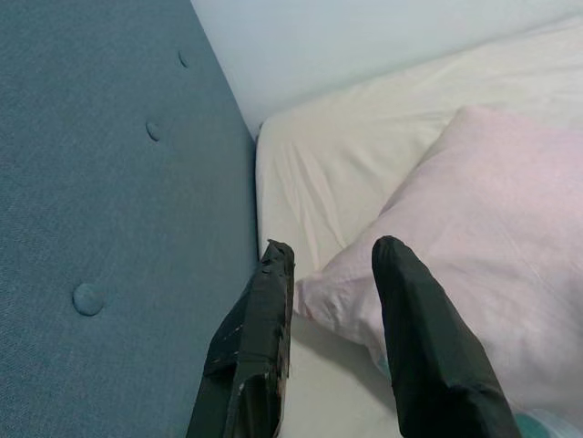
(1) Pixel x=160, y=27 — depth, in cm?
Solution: 46 centimeters
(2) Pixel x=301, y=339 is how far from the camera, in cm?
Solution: 47 centimeters
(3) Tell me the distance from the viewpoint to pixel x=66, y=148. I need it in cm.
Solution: 24 centimeters
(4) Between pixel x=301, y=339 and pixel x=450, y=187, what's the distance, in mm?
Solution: 255 millimeters
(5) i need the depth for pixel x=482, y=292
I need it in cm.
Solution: 30 centimeters
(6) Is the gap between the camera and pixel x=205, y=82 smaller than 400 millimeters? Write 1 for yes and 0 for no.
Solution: 0
